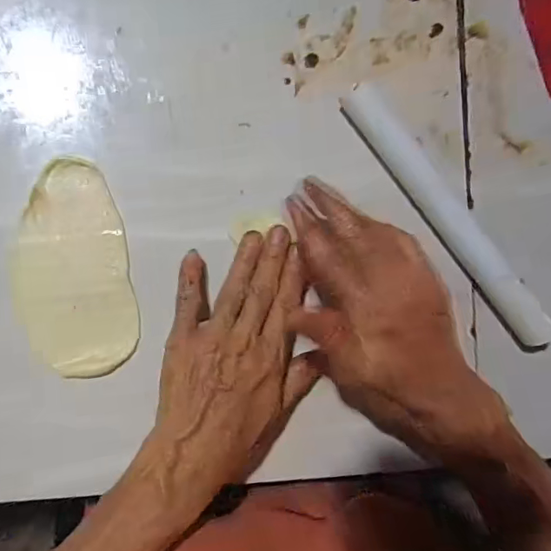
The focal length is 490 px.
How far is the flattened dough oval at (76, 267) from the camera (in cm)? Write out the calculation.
Endpoints: (52, 160), (88, 378)
Actual span ≈ 15.9 cm
Span in pixels = √((88 − 52)² + (378 − 160)²) = 221 px
Distance = focal length × actual span ÷ span in pixels = 490 × 15.9 ÷ 221 = 35.3 cm
